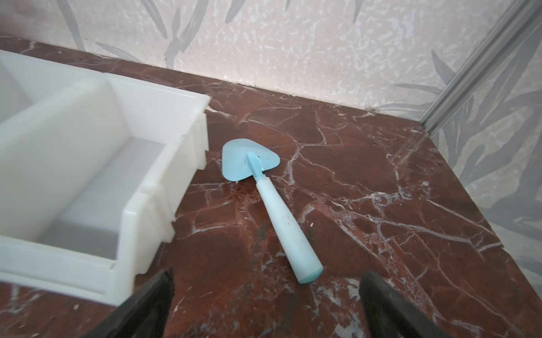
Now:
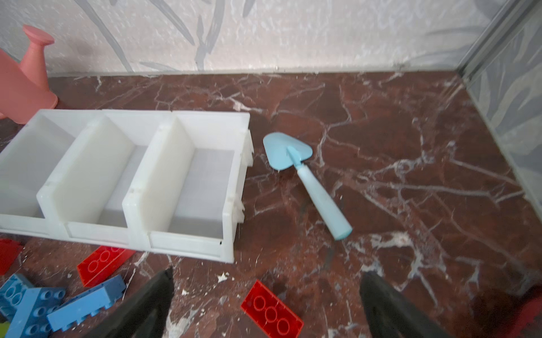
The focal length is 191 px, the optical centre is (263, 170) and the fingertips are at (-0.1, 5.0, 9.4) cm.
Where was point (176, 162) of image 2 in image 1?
[87, 139]
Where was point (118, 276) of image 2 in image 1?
out of view
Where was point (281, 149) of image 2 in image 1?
[240, 154]
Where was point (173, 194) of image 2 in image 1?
[69, 188]
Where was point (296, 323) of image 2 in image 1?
out of view
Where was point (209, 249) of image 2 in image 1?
[88, 278]
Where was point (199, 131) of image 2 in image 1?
[137, 108]
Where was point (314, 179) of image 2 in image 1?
[277, 195]
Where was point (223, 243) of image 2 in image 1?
[116, 267]
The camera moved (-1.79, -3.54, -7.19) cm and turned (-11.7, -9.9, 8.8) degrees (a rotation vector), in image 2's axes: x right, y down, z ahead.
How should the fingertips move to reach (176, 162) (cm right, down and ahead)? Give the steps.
Match in image 1: (87, 139)
Lens distortion: small
Corrected for the turn = (87, 139) rotated by (11.7, 9.9, -8.8) degrees = (130, 127)
Shift in x = 130 - 176 = -46 px
Pixels from centre = 130 - 263 = -133 px
Depth = (focal length * move right - pixels from centre * move ahead) / shift = (191 * (-1.79) - (-133) * (-7.19)) / (-46) = (-341.89 - 956.27) / (-46) = -1298.16 / (-46) = 28.2 cm
Right of the camera: about -13.0 cm
Down from the camera: about -1.0 cm
From the fingertips = (right, down, depth) - fingertips = (-13.0, -1.0, 28.2) - (-0.1, 5.0, 9.4) = (-12.9, -6.0, 18.8) cm
Would closing now pinch that exact spot? no
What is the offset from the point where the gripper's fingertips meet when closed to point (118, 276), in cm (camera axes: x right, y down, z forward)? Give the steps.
Match in image 1: out of view, so can't triangulate
Estimated depth: about 24.6 cm
Right of the camera: about -18.7 cm
Down from the camera: about 12.9 cm
From the fingertips = (right, down, depth) - fingertips = (-18.7, 12.9, 24.6) - (-0.1, 5.0, 9.4) = (-18.6, 7.9, 15.2) cm
Would closing now pinch that exact spot? no
